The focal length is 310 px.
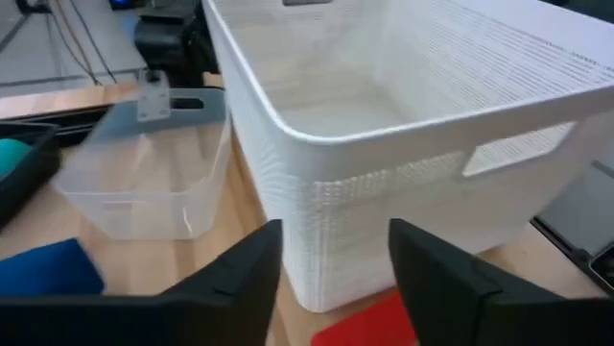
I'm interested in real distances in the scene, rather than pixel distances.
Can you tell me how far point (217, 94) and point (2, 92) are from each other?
2.707 metres

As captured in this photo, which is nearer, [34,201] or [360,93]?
[34,201]

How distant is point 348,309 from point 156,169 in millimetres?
315

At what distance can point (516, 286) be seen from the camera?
61 millimetres

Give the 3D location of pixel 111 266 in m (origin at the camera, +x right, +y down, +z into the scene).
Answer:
(-0.206, 0.095, 0.321)

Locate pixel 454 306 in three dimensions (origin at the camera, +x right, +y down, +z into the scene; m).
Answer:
(0.032, 0.029, 0.068)

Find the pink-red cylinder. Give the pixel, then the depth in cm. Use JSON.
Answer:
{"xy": [369, 325], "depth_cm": 24.9}

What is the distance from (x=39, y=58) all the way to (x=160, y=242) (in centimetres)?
280.5

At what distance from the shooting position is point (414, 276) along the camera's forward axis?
0.283 ft

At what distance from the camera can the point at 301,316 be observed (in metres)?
0.291

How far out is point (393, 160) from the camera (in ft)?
0.503

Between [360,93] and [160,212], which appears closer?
[160,212]

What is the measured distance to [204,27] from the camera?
47.2 centimetres

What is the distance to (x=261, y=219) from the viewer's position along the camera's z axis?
1.224 feet

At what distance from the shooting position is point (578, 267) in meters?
0.334

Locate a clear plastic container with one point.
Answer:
(144, 183)

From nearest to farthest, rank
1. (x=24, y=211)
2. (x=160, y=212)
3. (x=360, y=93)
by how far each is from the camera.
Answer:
(x=160, y=212) < (x=24, y=211) < (x=360, y=93)

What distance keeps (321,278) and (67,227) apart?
0.316 metres

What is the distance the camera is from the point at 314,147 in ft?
0.439
